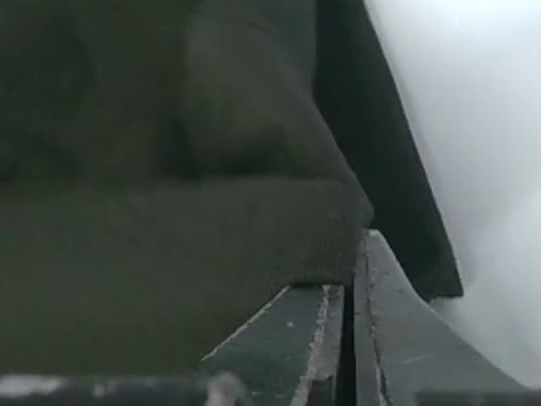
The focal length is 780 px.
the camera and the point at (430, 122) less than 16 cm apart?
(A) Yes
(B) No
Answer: (B) No
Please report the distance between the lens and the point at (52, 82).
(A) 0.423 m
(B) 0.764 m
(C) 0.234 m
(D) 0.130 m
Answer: (A) 0.423 m
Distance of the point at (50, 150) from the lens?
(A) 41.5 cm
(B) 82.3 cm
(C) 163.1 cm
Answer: (A) 41.5 cm
